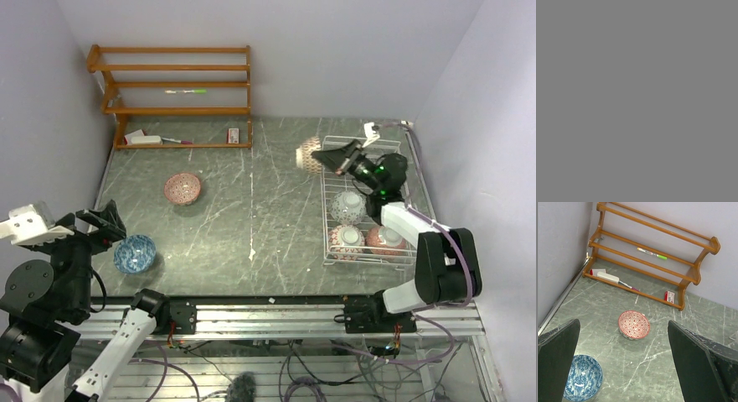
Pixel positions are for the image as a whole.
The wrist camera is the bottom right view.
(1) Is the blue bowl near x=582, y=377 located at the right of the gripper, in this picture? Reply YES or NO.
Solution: NO.
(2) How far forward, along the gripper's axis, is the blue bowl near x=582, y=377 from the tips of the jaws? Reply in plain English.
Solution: Looks like 5.5 centimeters.
